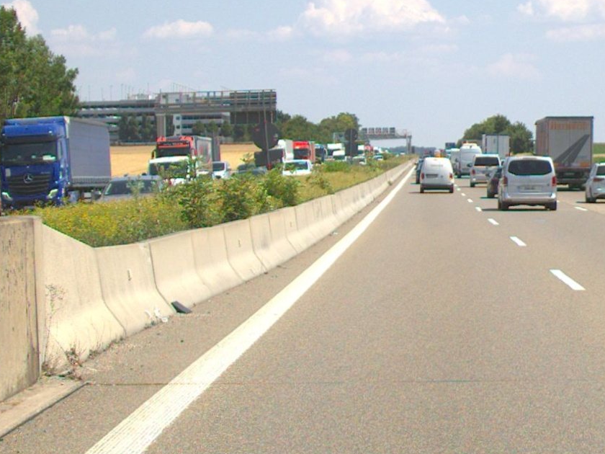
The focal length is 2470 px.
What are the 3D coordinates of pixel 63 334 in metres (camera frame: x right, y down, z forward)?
(-1.65, 0.74, 17.23)

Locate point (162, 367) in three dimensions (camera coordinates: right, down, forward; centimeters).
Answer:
(-105, 105, 1871)

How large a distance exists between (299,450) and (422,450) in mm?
679

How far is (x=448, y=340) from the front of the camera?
71.5 ft

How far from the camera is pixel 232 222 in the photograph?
3172 cm

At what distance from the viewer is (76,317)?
18952mm

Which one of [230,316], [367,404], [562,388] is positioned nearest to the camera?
[367,404]

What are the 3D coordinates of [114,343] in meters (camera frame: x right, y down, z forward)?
(-1.51, 0.92, 19.86)

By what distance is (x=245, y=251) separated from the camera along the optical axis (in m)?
32.0

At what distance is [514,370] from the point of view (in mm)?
18572

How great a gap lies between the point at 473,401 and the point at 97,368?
2.74 metres

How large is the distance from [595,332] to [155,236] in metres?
6.27

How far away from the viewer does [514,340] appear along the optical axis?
71.5ft

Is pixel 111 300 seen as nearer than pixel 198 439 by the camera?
No

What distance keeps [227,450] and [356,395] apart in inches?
126

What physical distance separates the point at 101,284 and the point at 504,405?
18.6 feet

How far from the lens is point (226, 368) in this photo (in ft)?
61.6

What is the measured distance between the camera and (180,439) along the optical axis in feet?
45.6

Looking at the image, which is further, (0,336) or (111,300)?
(111,300)

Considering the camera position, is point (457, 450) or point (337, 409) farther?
point (337, 409)

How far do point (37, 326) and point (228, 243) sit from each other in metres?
14.1

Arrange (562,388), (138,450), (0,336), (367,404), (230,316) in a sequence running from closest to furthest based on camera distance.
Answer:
1. (138,450)
2. (0,336)
3. (367,404)
4. (562,388)
5. (230,316)

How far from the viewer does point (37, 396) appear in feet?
52.9
